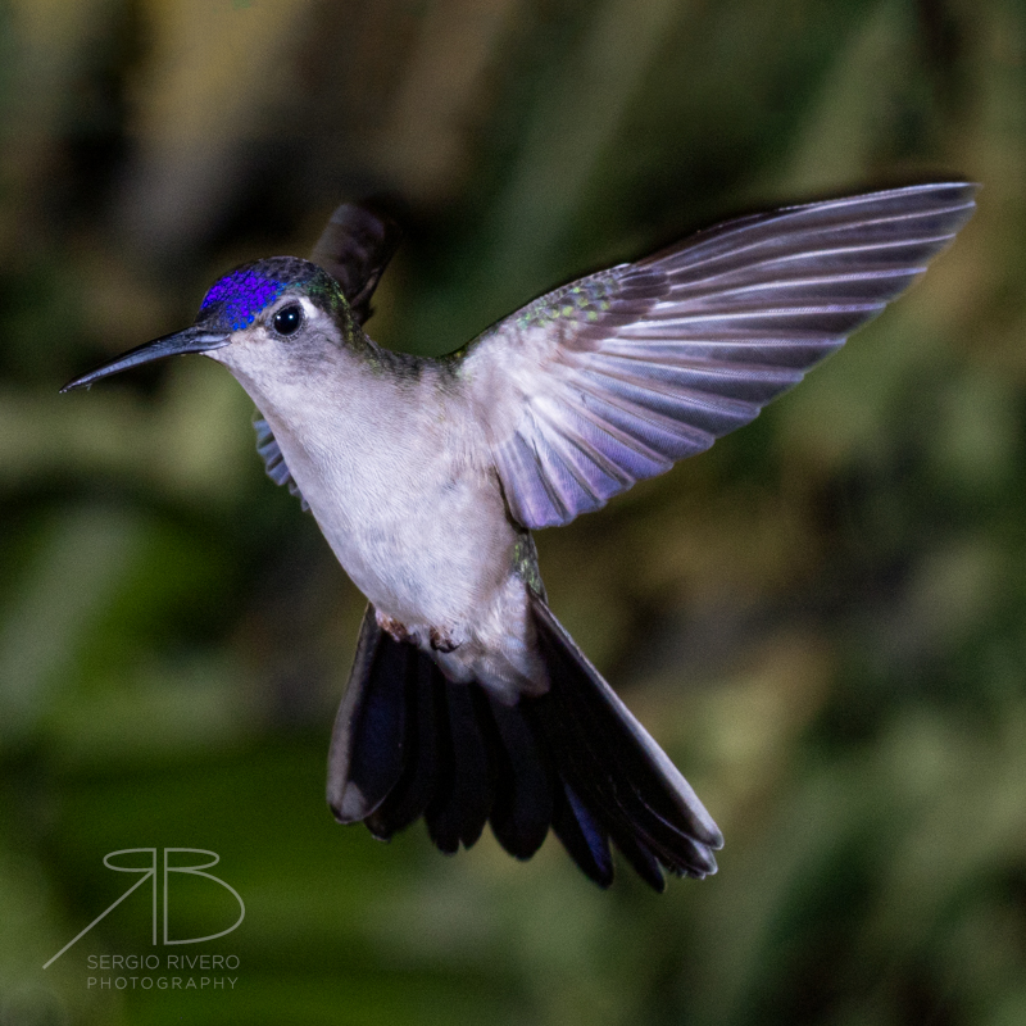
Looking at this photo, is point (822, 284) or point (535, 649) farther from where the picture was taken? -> Point (535, 649).
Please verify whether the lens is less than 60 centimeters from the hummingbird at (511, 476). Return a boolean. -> True
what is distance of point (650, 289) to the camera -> 28.1 centimeters.
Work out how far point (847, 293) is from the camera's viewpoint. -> 26.7 centimeters.
